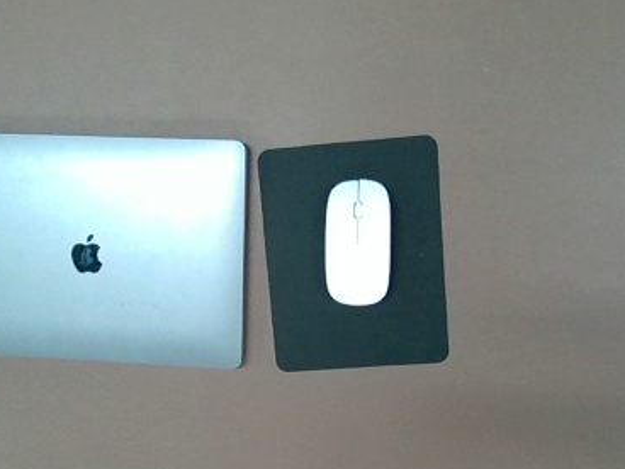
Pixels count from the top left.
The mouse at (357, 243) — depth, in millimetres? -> 595 millimetres.
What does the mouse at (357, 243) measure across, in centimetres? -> 5.8 centimetres.
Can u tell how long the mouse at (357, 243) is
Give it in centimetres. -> 11.2 centimetres.
